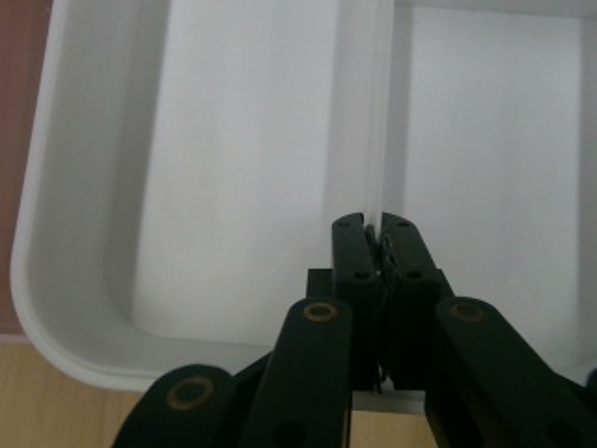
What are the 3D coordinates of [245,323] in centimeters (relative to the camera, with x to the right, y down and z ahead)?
(-2.3, 4.4, 18.2)

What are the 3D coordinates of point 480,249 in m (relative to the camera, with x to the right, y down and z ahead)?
(0.083, 0.012, 0.179)

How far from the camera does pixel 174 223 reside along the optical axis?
190mm

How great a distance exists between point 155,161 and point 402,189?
115 mm

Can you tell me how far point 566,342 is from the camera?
17.1cm

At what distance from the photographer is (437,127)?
0.18 metres

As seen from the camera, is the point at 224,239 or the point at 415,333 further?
the point at 224,239

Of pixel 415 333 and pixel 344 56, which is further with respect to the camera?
pixel 344 56

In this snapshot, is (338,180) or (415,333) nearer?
(415,333)

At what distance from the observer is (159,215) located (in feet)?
0.63

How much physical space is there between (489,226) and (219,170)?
0.418 feet

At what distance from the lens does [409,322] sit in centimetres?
8.0

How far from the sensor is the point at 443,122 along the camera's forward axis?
185mm

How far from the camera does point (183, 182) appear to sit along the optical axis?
0.628 ft

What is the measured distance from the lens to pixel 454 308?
7.2 cm

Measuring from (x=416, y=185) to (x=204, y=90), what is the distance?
4.32 inches

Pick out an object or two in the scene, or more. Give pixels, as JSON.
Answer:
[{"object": "thin divider wall", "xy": [377, 148]}]

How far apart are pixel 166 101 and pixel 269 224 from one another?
0.251ft
